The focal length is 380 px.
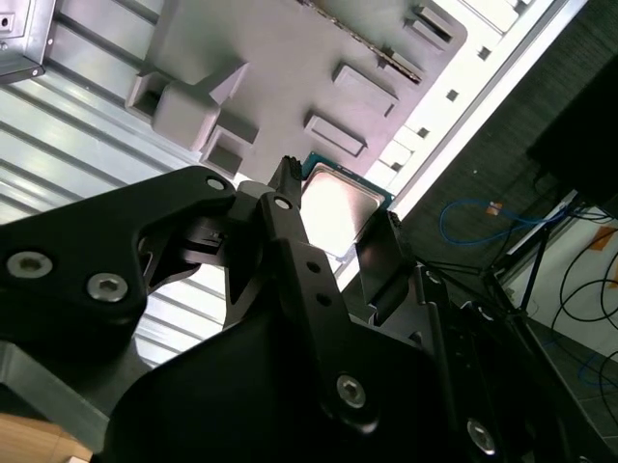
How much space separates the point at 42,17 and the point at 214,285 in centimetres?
29.3

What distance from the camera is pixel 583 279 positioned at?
1334 mm

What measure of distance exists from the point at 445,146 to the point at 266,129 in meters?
0.166

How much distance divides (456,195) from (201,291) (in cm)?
108.2

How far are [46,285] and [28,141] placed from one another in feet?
1.270

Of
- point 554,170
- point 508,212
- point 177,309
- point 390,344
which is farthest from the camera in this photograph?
point 508,212

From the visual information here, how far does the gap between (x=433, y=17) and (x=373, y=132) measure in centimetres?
10.1

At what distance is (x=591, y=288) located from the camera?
135.4 cm

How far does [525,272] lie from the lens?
1.299 meters

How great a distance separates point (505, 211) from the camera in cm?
133.5

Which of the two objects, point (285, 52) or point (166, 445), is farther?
point (285, 52)

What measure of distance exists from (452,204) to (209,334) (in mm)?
1071

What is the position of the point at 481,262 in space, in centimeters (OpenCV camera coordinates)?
(65.8, 12.7, 144.7)

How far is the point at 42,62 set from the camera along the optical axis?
0.316 m

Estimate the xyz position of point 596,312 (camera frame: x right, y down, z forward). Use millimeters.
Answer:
(1078, 310, 1414)

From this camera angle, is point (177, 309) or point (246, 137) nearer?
point (246, 137)

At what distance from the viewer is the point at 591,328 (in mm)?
1462

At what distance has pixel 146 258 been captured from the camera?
0.090 metres

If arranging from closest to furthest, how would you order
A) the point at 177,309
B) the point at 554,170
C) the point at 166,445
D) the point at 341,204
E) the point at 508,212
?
the point at 166,445 < the point at 341,204 < the point at 177,309 < the point at 554,170 < the point at 508,212

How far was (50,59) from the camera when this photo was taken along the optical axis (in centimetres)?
32.2

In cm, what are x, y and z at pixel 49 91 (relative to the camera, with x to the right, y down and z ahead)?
(-23.0, -12.3, 33.5)

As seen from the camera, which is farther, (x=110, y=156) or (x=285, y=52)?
(x=110, y=156)

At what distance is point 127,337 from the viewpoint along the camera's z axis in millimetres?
65
